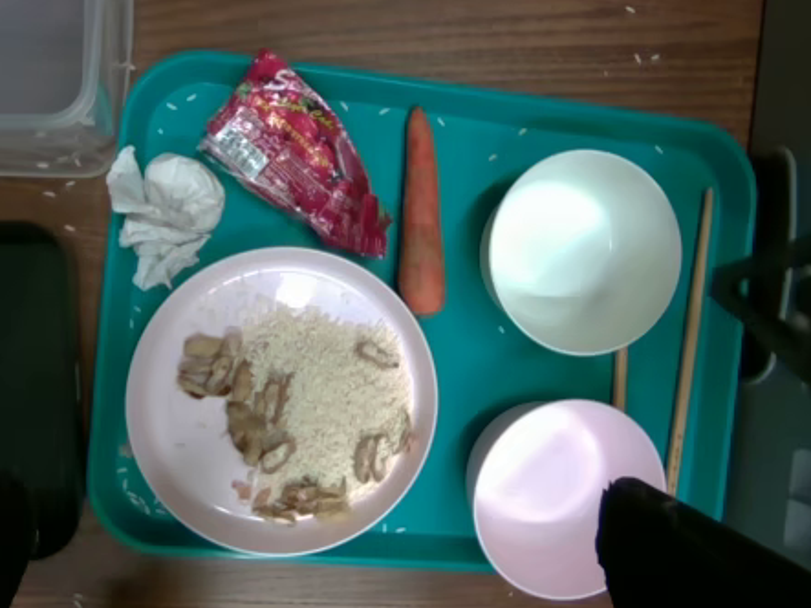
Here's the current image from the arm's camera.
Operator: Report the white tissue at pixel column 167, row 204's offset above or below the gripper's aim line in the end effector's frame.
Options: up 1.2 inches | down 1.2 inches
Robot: down 1.2 inches
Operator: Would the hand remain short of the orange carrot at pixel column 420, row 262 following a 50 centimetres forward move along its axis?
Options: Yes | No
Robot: No
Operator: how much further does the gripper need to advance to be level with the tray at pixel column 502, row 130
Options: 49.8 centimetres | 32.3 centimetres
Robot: 32.3 centimetres
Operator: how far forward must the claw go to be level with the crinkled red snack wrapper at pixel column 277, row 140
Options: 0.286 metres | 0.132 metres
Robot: 0.286 metres
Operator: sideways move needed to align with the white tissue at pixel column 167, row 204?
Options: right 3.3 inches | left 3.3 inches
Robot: left 3.3 inches
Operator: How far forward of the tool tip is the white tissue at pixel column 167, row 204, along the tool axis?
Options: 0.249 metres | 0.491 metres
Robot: 0.249 metres
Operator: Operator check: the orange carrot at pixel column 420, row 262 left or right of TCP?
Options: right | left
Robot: right
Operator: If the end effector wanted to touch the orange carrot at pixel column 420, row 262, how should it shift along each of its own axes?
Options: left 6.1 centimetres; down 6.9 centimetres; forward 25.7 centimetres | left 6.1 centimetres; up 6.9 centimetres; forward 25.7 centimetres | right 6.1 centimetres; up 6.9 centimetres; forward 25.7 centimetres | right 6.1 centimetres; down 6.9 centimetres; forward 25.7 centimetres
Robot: right 6.1 centimetres; down 6.9 centimetres; forward 25.7 centimetres
